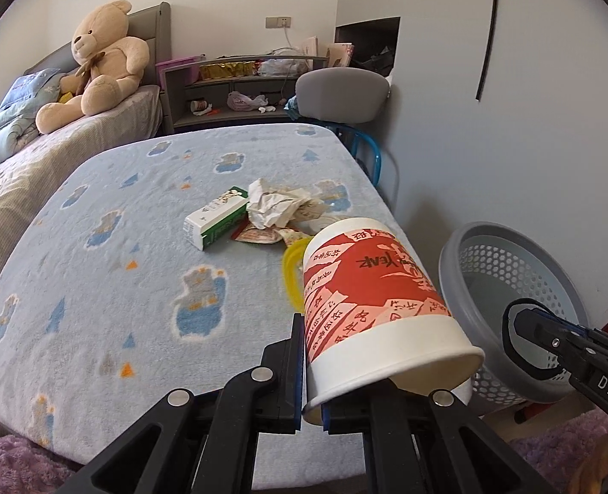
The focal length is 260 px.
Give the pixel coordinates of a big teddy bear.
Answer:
(102, 61)

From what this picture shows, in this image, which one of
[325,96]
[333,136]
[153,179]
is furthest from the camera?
[325,96]

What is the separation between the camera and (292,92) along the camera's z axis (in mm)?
1400

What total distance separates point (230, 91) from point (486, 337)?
1.644 meters

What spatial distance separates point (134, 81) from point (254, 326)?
5.124ft

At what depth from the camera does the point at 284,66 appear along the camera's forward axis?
4.371 ft

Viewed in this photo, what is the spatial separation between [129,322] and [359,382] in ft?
0.783

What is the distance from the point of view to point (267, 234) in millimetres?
284

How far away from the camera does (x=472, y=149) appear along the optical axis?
0.520 metres

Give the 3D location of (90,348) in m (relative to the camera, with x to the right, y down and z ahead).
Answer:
(-0.211, 0.095, 0.181)

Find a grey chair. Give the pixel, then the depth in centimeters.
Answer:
(342, 95), 84.2 centimeters

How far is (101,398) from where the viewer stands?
0.148 metres

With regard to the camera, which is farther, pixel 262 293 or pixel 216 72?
pixel 216 72

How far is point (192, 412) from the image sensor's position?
0.197ft

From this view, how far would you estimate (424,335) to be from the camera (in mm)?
70

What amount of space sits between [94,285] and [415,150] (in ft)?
2.981

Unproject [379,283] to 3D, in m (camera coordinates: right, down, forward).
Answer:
(0.027, 0.013, 0.090)

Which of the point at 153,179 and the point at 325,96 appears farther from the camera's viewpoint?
the point at 325,96

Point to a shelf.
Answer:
(239,87)

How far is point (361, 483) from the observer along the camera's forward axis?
0.420 feet

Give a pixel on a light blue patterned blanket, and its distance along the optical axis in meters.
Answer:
[136, 271], 0.257 meters
